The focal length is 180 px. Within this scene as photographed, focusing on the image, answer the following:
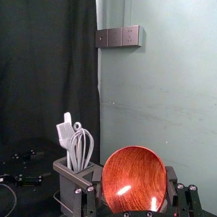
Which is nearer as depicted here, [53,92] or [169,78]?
[169,78]

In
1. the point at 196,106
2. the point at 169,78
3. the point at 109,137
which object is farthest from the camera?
the point at 109,137

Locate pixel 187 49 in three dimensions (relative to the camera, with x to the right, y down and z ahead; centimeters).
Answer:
(32.0, -24.1, 70.3)

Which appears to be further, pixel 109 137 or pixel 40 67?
pixel 109 137

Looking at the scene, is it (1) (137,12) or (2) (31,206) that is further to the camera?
(1) (137,12)

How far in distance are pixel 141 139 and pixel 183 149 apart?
213mm

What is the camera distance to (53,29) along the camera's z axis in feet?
2.805

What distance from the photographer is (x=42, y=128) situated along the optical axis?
0.938 meters

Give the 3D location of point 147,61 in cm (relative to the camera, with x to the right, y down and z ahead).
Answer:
(18.5, -22.0, 81.8)

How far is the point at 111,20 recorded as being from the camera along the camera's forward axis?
0.921m

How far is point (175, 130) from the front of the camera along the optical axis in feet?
2.580

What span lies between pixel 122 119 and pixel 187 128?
345mm

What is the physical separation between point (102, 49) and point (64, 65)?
0.221 meters

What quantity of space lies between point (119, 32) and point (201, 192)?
82.3 centimetres

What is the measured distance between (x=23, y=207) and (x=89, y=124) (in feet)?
1.934

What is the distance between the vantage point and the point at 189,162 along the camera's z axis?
76.6 centimetres

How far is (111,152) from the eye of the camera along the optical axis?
105.3cm

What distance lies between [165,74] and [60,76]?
0.515m

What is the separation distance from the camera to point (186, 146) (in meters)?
0.764

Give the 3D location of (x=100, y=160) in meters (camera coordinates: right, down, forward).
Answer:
(-0.051, 0.328, 1.124)

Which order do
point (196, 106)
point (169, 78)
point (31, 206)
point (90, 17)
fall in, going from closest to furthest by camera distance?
point (31, 206) → point (196, 106) → point (169, 78) → point (90, 17)

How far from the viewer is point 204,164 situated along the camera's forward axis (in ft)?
2.385

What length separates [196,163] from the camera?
2.451 feet
